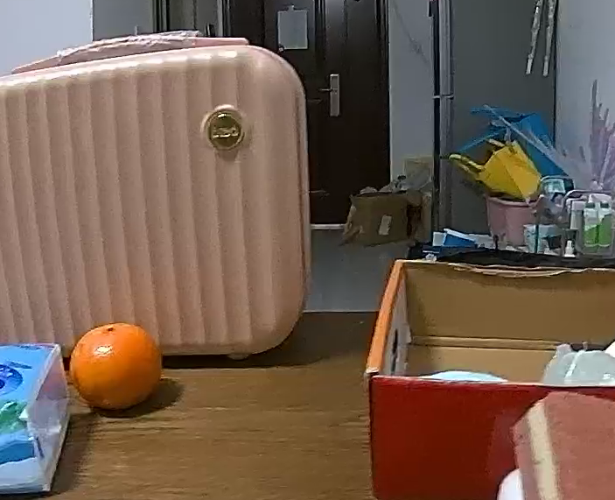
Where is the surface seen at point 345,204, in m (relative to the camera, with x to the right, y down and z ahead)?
(0.274, -0.339, 4.844)

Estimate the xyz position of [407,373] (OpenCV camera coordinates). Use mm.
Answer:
(72, 89, 464)

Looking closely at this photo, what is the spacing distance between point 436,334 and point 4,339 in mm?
349

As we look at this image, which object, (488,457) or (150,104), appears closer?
(488,457)

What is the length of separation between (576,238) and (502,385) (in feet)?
5.805

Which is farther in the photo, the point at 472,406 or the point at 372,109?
the point at 372,109

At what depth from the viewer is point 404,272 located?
50.2 cm

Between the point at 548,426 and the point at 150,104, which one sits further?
the point at 150,104

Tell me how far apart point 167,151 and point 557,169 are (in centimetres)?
210.2

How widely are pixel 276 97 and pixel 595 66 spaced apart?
7.271 ft

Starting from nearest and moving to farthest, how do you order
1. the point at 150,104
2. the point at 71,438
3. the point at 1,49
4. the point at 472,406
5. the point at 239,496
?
the point at 472,406 → the point at 239,496 → the point at 71,438 → the point at 150,104 → the point at 1,49

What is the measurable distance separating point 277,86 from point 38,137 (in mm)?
178

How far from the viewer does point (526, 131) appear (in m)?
2.422

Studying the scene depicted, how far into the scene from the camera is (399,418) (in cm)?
29.1

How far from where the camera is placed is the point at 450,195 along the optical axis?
3.057 meters

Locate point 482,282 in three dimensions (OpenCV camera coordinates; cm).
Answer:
(13.5, 2.3, 49.4)

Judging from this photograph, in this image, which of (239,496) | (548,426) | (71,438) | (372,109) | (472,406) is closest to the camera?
(548,426)

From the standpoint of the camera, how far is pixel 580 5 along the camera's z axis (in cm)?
238.9

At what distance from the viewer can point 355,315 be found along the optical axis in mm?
598

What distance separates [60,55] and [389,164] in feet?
14.135

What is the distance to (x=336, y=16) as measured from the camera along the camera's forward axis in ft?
14.772

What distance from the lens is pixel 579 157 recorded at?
8.188ft

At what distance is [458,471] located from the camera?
0.960 feet
